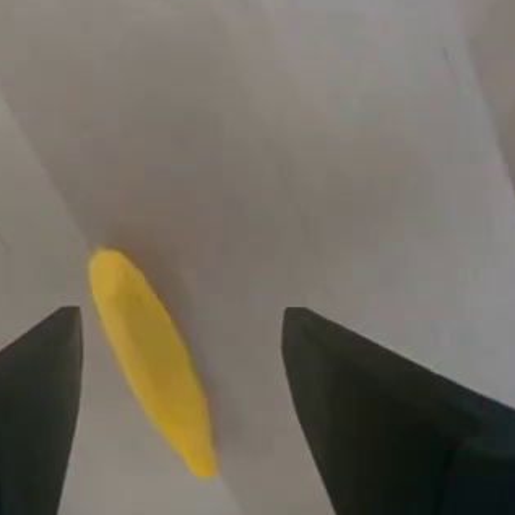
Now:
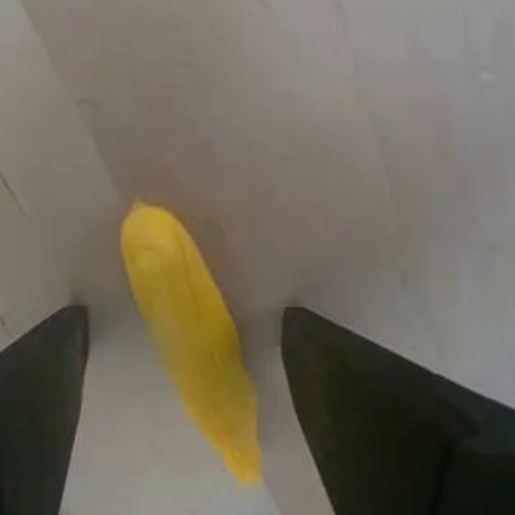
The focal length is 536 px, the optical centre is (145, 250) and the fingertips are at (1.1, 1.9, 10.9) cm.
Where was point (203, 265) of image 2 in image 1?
[154, 295]
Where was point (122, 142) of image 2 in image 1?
[88, 198]
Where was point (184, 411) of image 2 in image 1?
[146, 418]
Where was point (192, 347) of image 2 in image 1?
[148, 361]
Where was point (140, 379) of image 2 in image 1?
[109, 389]
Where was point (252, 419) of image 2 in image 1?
[206, 425]
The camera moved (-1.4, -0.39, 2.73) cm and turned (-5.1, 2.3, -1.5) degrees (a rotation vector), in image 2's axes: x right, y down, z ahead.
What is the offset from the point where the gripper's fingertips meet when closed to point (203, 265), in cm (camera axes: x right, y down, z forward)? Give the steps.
Same point in image 1: (154, 295)
Lens distortion: small
Corrected for the turn = (154, 295) rotated by (5.1, -2.3, 1.5) degrees = (132, 247)
Disparity in x = 132 - 203 = -71 px
Pixels from centre = 132 - 145 = -13 px
Depth = (focal length * move right - pixels from centre * move ahead) / disparity = (536 * (-1.4) - (-13) * 2.73) / (-71) = (-750.4 - (-35.49)) / (-71) = -714.91 / (-71) = 10.1 cm
Right of the camera = (x - centre x) * depth / focal length = (203 - 145) * 10.1 / 536 = 1.1 cm
Down from the camera = (y - centre y) * depth / focal length = (265 - 250) * 10.1 / 536 = 0.3 cm
Offset = (right, down, depth) - fingertips = (1.1, 0.3, 10.1) - (1.1, 1.9, 10.9) = (0.0, -1.6, -0.8) cm
Is that point where the fingertips would close? maybe
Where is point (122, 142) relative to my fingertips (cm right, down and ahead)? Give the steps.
Same point in image 1: (88, 198)
Lens distortion: small
Corrected for the turn = (88, 198) rotated by (5.1, -2.3, 1.5) degrees = (67, 147)
Disparity in x = 67 - 122 = -55 px
Pixels from centre = 67 - 145 = -78 px
Depth = (focal length * move right - pixels from centre * move ahead) / disparity = (536 * (-1.4) - (-78) * 2.73) / (-55) = (-750.4 - (-212.94)) / (-55) = -537.46 / (-55) = 9.8 cm
Right of the camera = (x - centre x) * depth / focal length = (122 - 145) * 9.8 / 536 = -0.4 cm
Down from the camera = (y - centre y) * depth / focal length = (142 - 250) * 9.8 / 536 = -2.0 cm
Offset = (right, down, depth) - fingertips = (-0.4, -2.0, 9.8) - (1.1, 1.9, 10.9) = (-1.5, -3.9, -1.1) cm
Is that point where the fingertips would close? no
